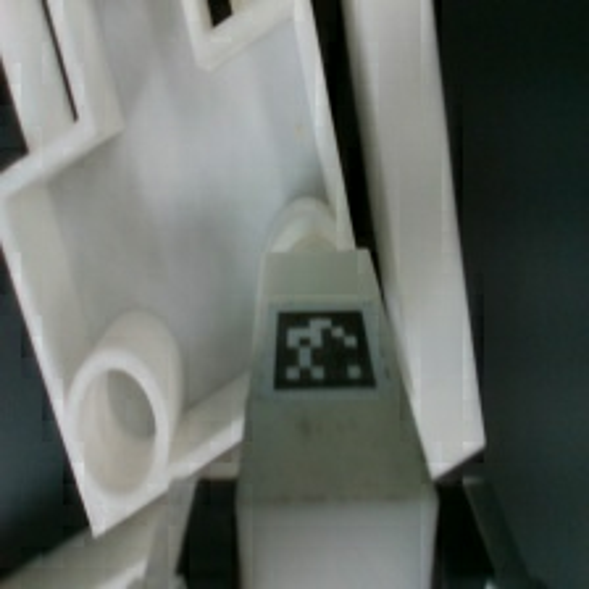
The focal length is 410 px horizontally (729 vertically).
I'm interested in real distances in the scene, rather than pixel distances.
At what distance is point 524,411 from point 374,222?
8.2cm

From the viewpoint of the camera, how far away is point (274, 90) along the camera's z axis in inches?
5.77

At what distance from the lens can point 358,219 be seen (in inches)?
6.24

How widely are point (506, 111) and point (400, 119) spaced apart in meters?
0.06

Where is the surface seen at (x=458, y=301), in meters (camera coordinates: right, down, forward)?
(0.052, 0.002, 0.134)

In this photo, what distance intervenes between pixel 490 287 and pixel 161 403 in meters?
0.13

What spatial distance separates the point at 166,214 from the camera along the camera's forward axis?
0.498 feet

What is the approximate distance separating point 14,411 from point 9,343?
0.052 ft

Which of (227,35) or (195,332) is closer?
(227,35)

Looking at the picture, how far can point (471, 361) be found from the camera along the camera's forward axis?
0.452 ft

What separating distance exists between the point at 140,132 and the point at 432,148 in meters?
0.10

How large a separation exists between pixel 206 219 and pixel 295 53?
0.152 feet

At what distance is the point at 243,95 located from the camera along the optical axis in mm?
147

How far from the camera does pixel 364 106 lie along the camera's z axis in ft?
0.44

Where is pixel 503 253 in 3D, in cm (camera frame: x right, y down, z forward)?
(8.0, -0.8, 16.3)

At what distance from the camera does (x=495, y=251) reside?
162 millimetres

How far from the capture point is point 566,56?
15.3 cm

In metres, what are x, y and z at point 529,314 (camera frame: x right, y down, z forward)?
(0.093, 0.006, 0.167)

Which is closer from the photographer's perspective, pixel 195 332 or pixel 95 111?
pixel 95 111

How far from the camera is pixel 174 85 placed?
0.477 feet

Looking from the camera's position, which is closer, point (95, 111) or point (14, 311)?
point (95, 111)
